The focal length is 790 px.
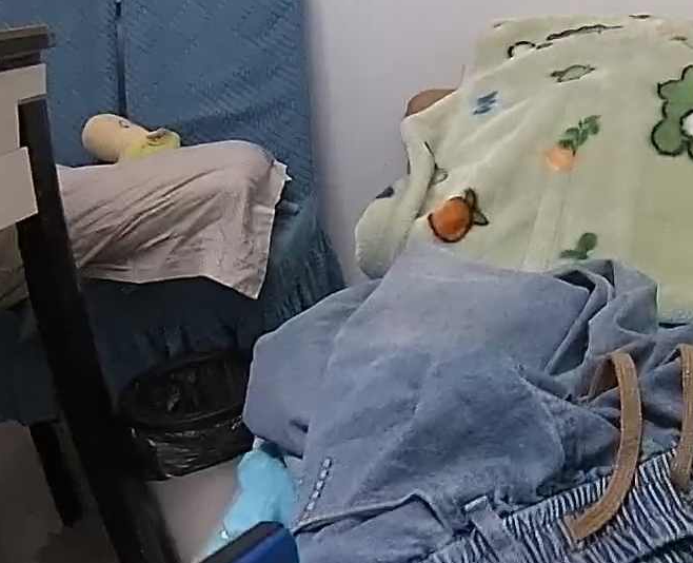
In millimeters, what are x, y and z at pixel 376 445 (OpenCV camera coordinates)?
(15, 86, 411)

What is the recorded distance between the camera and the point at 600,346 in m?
0.45

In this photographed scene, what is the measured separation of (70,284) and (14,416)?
404 millimetres

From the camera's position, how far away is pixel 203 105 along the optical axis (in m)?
1.30

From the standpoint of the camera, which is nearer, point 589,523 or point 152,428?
point 589,523

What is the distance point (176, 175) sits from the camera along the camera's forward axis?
3.291 feet

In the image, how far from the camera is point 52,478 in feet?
3.85

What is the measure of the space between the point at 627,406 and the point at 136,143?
104.0 cm

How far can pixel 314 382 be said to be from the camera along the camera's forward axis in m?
0.52

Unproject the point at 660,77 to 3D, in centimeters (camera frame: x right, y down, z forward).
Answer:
(34.1, -23.5, 80.9)

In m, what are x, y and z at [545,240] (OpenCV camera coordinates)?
(0.186, -0.039, 0.725)

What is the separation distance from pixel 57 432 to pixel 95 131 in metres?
0.49

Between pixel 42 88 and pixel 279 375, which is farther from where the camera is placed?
pixel 42 88

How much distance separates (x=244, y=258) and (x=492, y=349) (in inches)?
20.93

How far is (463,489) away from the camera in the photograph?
0.35 m

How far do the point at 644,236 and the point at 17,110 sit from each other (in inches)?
24.49

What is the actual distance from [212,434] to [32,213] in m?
0.33

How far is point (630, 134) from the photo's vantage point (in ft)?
2.49

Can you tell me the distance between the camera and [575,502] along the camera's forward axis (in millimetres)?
345

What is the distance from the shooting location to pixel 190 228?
0.97 metres

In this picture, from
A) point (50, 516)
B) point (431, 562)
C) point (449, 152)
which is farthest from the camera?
point (50, 516)

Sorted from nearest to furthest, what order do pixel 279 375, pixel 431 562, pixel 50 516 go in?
pixel 431 562
pixel 279 375
pixel 50 516

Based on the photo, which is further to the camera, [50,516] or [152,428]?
[50,516]
